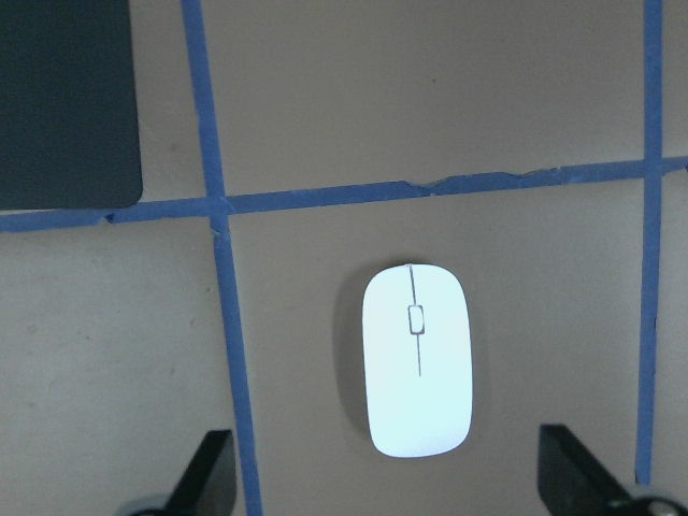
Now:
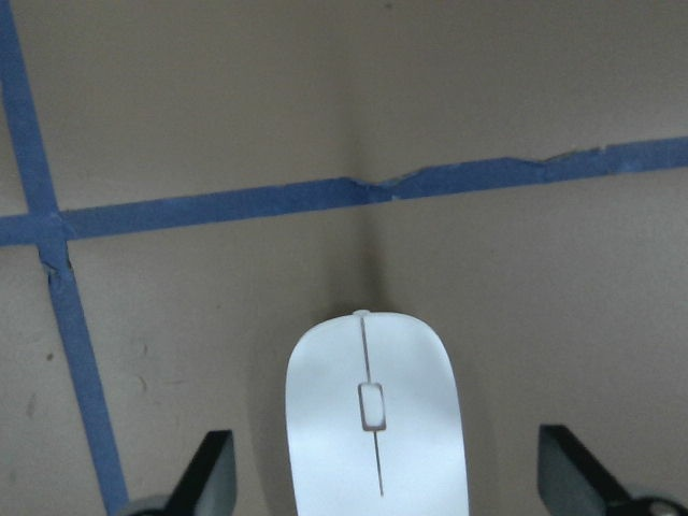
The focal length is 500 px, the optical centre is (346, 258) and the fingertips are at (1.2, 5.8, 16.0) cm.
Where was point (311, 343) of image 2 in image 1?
[378, 281]
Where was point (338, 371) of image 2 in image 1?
[395, 297]
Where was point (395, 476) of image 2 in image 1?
[428, 363]
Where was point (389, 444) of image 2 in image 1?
[426, 343]
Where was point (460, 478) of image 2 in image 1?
[468, 365]
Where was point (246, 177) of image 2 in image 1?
[343, 179]
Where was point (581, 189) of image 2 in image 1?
[544, 193]
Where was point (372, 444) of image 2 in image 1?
[415, 342]
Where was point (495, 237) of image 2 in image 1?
[492, 221]
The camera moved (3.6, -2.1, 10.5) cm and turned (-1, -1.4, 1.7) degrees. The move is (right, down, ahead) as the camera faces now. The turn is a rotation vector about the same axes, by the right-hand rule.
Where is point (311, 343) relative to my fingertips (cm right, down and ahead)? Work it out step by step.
In image 1: (378, 281)
Lens distortion: small
Corrected for the turn = (378, 281) rotated by (1, 1.4, -1.7) degrees = (391, 271)
Shift in x = 391 − 311 = 80 px
Pixels from centre = 391 − 346 = 45 px
Depth = (focal length × move right − pixels from centre × move ahead) ÷ shift = (500 × 3.6 − 45 × 10.5) ÷ 80 = (1800 − 472.5) ÷ 80 = 1327.5 ÷ 80 = 16.6 cm
Right of the camera = (x − centre x) × depth ÷ focal length = (311 − 346) × 16.6 ÷ 500 = -1.2 cm
Down from the camera = (y − centre y) × depth ÷ focal length = (343 − 258) × 16.6 ÷ 500 = 2.8 cm
Offset = (right, down, depth) − fingertips = (-1.2, 2.8, 16.6) − (1.2, 5.8, 16.0) = (-2.4, -3.0, 0.6) cm
Would the fingertips close on that exact spot? no
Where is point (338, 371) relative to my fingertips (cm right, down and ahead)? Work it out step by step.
In image 1: (395, 297)
Lens distortion: small
Corrected for the turn = (395, 297) rotated by (1, 1.4, -1.7) degrees = (408, 287)
Shift in y = 287 − 371 = -84 px
Pixels from centre = 287 − 258 = 29 px
Depth = (focal length × move down − pixels from centre × move ahead) ÷ shift = (500 × (-2.1) − 29 × 10.5) ÷ (-84) = (-1050 − 304.5) ÷ (-84) = -1354.5 ÷ (-84) = 16.1 cm
Right of the camera = (x − centre x) × depth ÷ focal length = (338 − 346) × 16.1 ÷ 500 = -0.3 cm
Down from the camera = (y − centre y) × depth ÷ focal length = (371 − 258) × 16.1 ÷ 500 = 3.6 cm
Offset = (right, down, depth) − fingertips = (-0.3, 3.6, 16.1) − (1.2, 5.8, 16.0) = (-1.5, -2.2, 0.1) cm
Would the fingertips close on that exact spot? no
